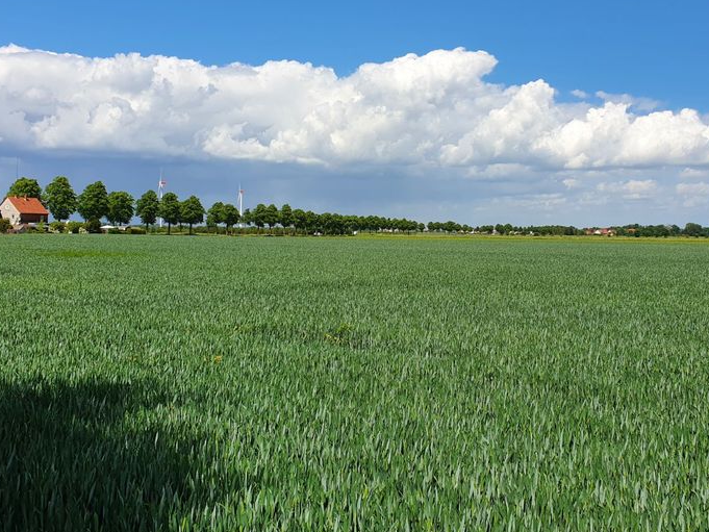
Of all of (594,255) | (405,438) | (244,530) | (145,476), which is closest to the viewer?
(244,530)

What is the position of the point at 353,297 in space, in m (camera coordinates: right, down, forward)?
(0.00, 1.09, 20.75)

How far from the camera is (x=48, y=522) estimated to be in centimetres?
410

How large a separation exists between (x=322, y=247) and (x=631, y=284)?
53.6 meters

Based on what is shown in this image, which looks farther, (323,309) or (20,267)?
(20,267)

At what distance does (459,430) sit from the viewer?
20.6 ft

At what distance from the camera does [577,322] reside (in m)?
15.3

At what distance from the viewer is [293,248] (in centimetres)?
7101

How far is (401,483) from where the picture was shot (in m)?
4.82

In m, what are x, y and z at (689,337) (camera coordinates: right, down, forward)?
(7.93, 1.72, 13.32)

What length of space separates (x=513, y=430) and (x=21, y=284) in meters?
22.0

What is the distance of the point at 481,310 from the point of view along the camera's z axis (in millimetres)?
17413

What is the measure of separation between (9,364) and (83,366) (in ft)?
3.64

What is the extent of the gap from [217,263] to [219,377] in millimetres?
30442

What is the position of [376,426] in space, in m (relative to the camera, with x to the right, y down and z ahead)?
(0.25, 1.71, 6.36)

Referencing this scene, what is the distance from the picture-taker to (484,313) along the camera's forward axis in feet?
55.0

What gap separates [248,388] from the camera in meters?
8.01

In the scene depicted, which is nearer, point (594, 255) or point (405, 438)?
point (405, 438)

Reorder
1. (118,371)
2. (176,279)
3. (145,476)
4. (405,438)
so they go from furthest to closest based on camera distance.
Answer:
(176,279) → (118,371) → (405,438) → (145,476)

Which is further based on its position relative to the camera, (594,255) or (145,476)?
(594,255)

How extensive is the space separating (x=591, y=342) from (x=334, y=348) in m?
5.60

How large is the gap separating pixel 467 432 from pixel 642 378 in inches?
178

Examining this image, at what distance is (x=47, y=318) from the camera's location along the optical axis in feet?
48.6
